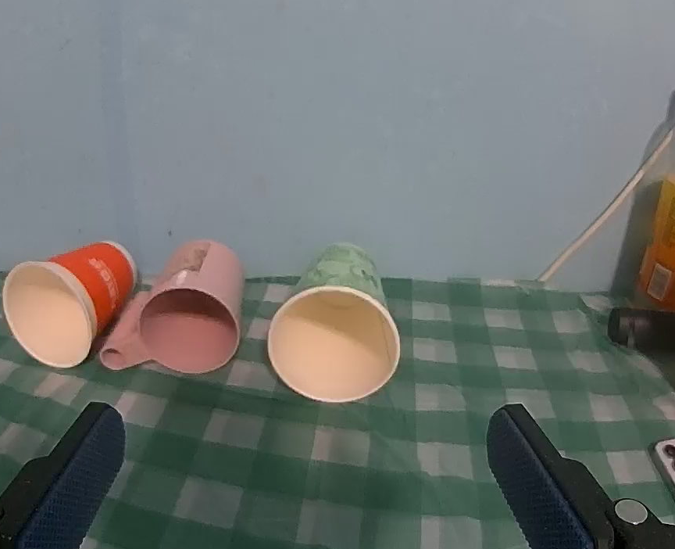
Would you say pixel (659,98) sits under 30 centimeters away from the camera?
no
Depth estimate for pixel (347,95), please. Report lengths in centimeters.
39.5
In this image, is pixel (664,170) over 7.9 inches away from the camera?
yes
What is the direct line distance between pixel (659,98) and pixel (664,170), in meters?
0.076
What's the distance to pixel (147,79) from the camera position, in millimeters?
382
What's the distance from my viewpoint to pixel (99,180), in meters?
0.424
